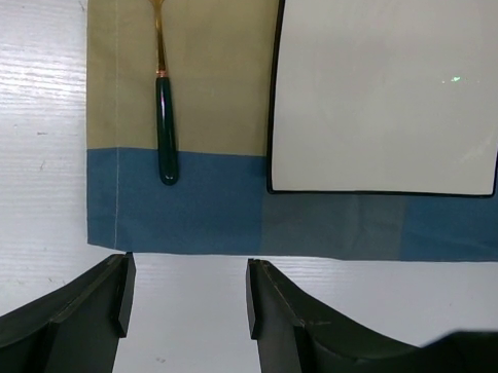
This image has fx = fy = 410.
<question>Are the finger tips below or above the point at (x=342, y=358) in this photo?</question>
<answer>above</answer>
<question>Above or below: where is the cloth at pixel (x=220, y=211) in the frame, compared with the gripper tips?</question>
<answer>above</answer>
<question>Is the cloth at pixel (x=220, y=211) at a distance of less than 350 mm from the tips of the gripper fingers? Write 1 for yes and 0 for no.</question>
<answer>1</answer>
